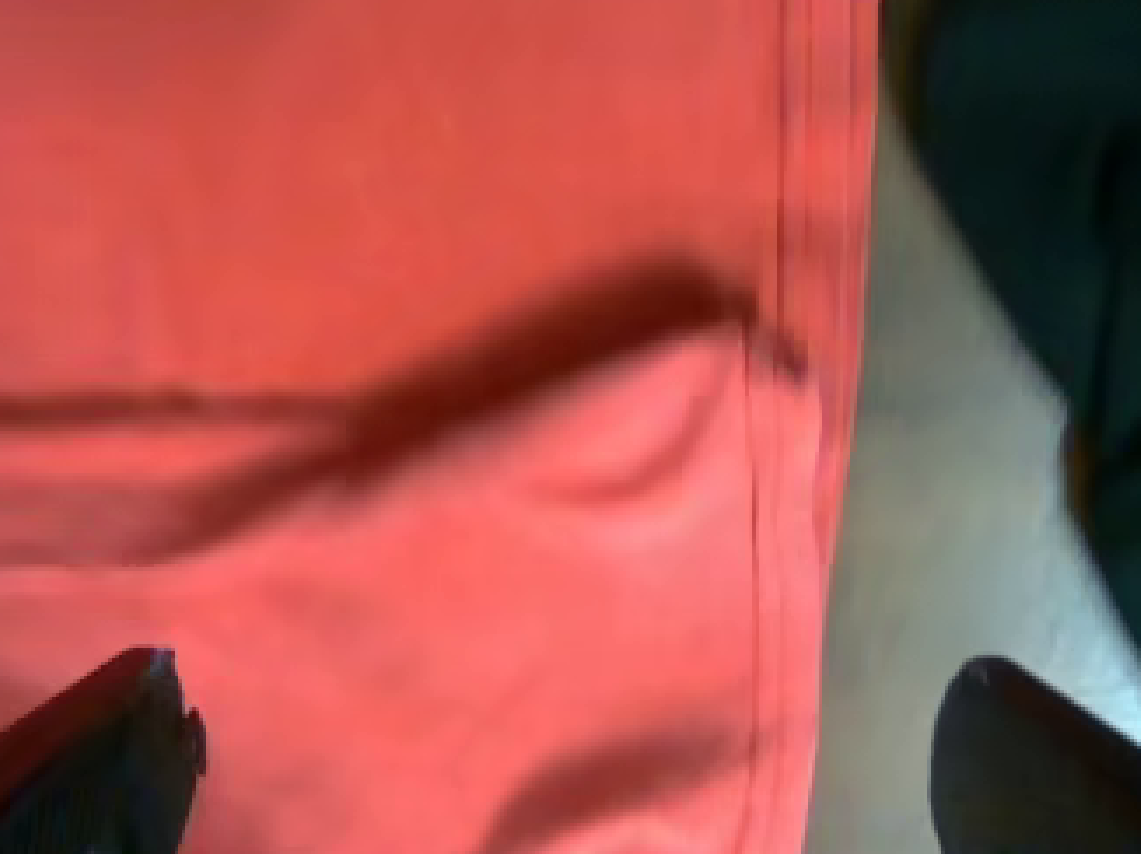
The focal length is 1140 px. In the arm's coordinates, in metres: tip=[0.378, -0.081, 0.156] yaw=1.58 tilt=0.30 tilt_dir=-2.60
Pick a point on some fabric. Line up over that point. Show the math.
Fabric: at (162, 68)
Spot straight below the gripper: (679, 320)
Error right in the picture ≈ -0.125 m
Error up in the picture ≈ 0.057 m
Picture right, in the arm's axes = (cos(yaw), sin(yaw)) = (cos(1.58), sin(1.58)) = (-0.009, 1.000)
Picture up, in the arm's axes = (-sin(yaw), cos(yaw)) = (-1.000, -0.009)
Move = error right * picture right + error up * picture up = -0.125 * (-0.009, 1.000) + 0.057 * (-1.000, -0.009) = (-0.056, -0.126) m
Target = tip + move = (0.378, -0.081) + (-0.056, -0.126) = (0.322, -0.207) m
Length of the move = sqrt((-0.056)^2 + (-0.126)^2) = 0.138 m
Lined up before the move (within 0.02 m)? 0.138 >= 0.02, so no
